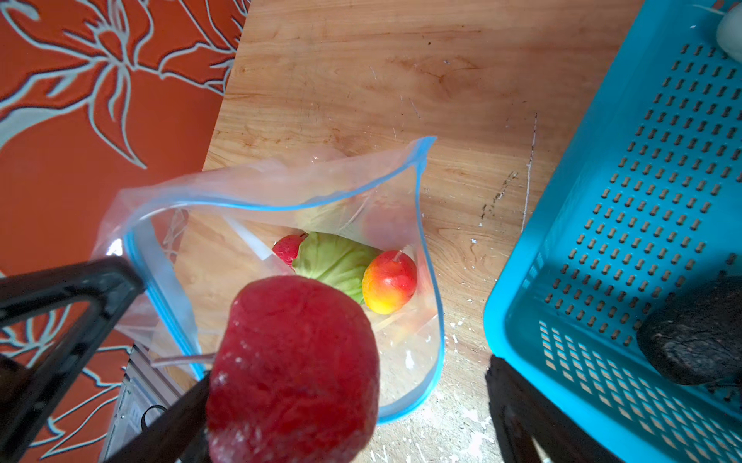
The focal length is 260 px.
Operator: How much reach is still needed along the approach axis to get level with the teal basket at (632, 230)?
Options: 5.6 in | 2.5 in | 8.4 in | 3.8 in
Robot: 5.6 in
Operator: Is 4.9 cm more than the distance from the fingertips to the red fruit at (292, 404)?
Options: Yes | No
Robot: Yes
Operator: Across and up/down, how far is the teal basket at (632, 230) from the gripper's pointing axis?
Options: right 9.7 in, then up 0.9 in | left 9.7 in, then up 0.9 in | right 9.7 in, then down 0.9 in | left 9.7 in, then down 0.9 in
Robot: right 9.7 in, then down 0.9 in
